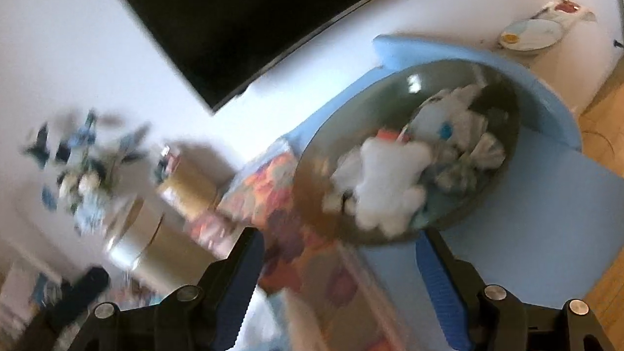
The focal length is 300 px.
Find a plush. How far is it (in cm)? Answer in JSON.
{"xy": [387, 193], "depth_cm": 27.3}
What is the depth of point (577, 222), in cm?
20.0
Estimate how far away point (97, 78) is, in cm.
45.5
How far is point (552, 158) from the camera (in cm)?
26.1
